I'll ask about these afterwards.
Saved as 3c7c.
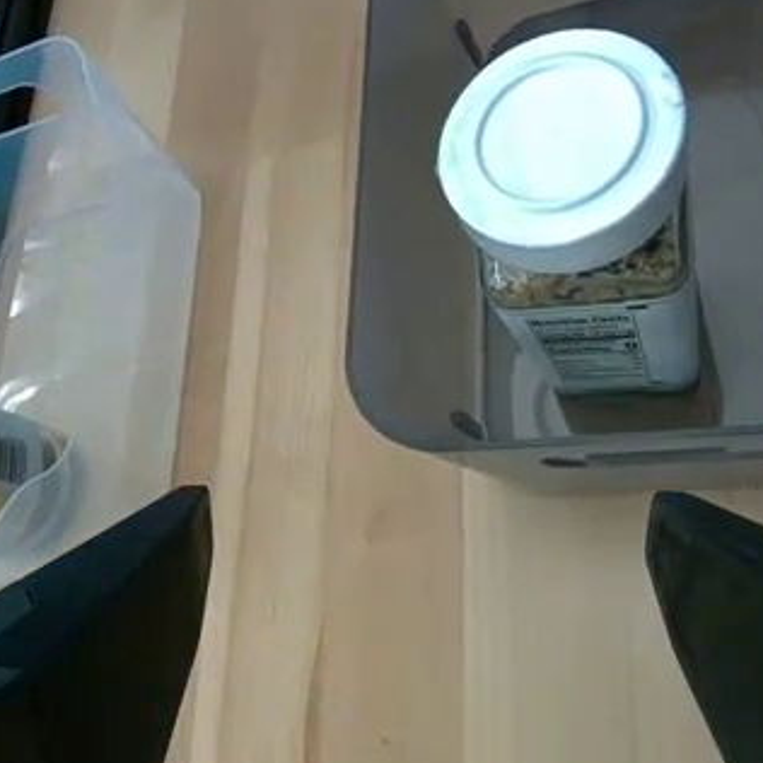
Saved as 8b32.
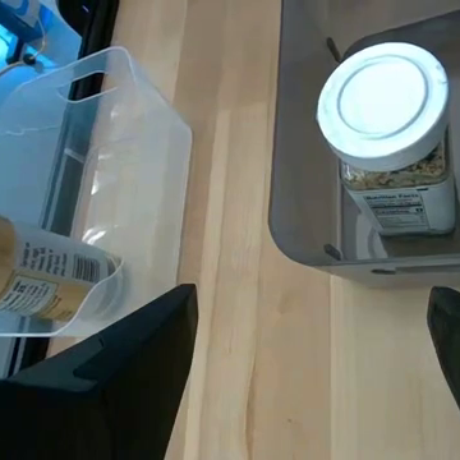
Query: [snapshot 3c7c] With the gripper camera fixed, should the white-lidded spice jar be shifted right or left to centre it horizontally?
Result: Left
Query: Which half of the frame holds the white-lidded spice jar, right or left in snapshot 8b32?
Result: Right
